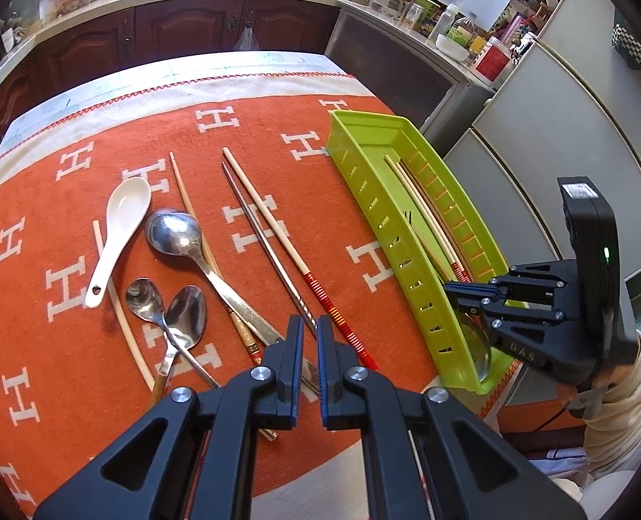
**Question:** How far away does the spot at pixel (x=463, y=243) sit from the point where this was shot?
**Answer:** About 0.261 meters.

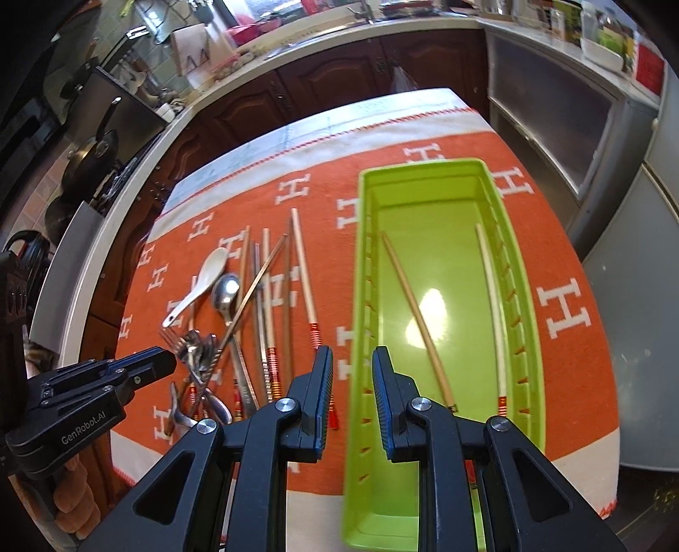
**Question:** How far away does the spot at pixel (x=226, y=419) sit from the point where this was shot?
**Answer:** About 0.205 meters.

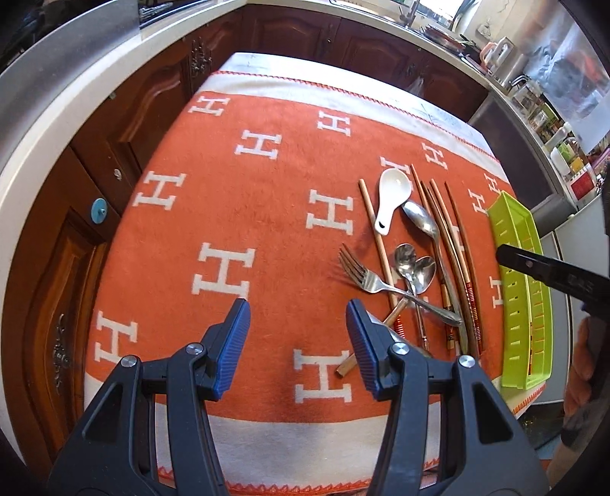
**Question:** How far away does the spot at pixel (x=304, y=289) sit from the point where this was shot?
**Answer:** About 0.188 meters.

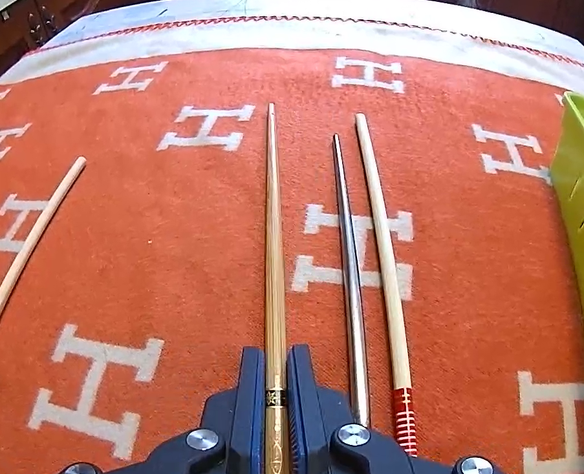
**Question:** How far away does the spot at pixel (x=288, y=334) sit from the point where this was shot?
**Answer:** About 0.133 meters.

